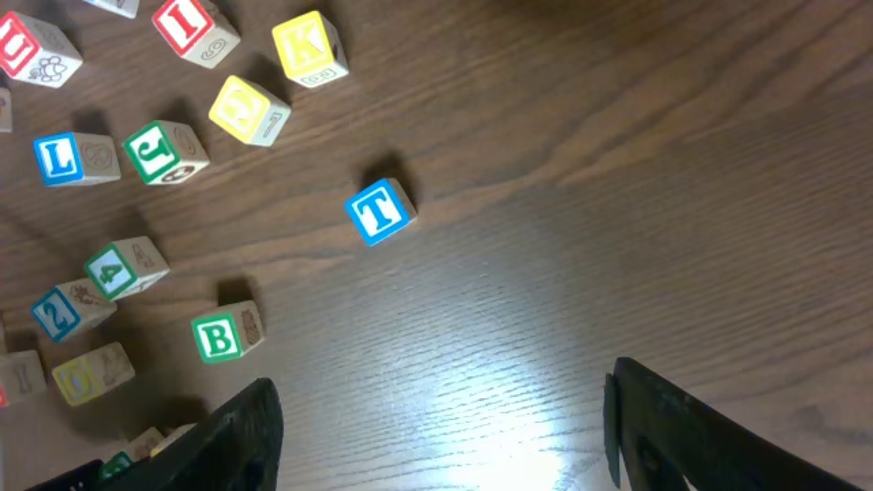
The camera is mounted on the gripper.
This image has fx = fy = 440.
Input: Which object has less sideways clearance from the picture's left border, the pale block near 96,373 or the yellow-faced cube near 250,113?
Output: the pale block
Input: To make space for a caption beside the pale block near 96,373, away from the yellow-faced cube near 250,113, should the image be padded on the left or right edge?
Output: left
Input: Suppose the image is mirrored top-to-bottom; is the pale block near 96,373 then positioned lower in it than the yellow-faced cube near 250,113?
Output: no
